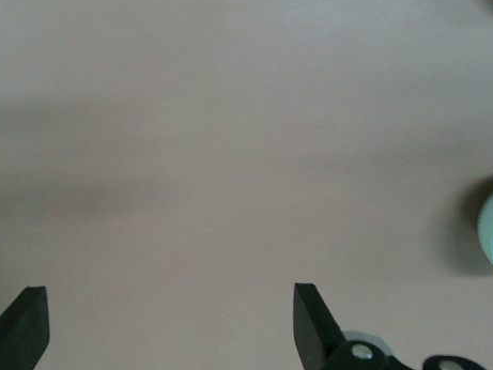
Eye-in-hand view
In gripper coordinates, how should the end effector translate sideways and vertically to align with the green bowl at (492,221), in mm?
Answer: 335 millimeters right, 58 millimeters down
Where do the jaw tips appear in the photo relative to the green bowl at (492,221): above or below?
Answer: below
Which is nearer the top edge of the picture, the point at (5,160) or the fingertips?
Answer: the point at (5,160)
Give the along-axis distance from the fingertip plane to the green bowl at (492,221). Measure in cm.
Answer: approximately 28.7 centimeters
